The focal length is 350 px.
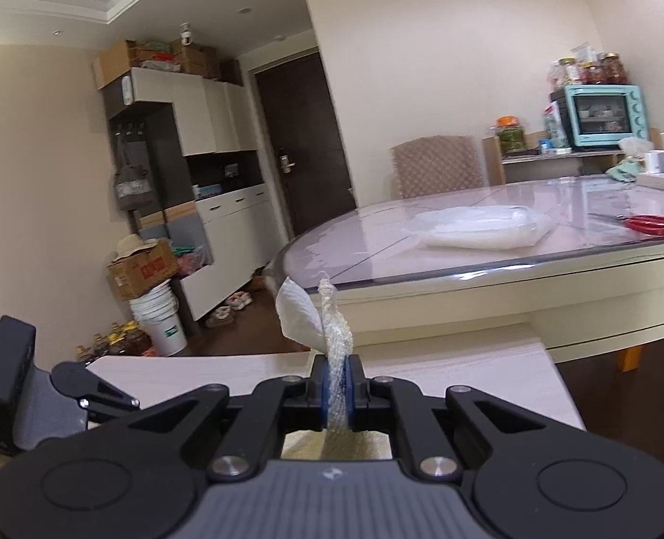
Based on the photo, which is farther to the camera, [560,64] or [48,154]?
[48,154]

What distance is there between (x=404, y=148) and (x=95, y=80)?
85.77 inches

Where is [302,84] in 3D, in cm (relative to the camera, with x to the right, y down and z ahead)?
(-28.9, -182.2, 312.9)

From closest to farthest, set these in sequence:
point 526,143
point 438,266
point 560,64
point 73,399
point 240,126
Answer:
1. point 73,399
2. point 438,266
3. point 560,64
4. point 526,143
5. point 240,126

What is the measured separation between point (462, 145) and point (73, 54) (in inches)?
101.27

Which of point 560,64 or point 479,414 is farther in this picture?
point 560,64

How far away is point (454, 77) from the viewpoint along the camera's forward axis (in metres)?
1.52

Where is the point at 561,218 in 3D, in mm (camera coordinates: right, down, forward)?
(362, -83, 471)

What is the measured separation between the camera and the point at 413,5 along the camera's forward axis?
1442 mm

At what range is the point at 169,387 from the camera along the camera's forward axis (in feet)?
1.49

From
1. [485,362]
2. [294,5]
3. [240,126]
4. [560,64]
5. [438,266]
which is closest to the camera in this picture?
[485,362]

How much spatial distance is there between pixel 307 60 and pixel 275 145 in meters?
0.94

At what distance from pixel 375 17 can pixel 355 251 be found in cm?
163.4

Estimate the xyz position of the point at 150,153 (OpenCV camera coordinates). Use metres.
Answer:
(-1.378, -0.895, 2.346)

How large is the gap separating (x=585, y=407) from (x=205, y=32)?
341.0cm

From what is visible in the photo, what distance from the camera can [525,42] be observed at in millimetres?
1336

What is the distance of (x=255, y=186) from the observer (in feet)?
10.47

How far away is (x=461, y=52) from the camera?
1.46m

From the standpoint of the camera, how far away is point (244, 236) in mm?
2950

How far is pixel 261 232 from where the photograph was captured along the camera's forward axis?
3222mm

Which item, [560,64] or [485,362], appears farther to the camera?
[560,64]

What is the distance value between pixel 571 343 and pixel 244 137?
321.9 centimetres

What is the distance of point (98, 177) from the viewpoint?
1.92 meters
